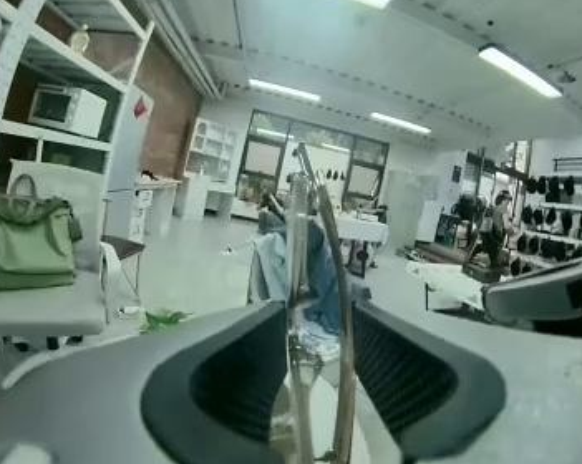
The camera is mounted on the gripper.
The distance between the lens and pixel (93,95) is 115 cm.
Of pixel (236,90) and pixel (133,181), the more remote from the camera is pixel (236,90).
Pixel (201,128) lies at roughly 417 cm from the camera.
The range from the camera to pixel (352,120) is 412 cm.
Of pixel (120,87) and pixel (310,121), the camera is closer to pixel (120,87).
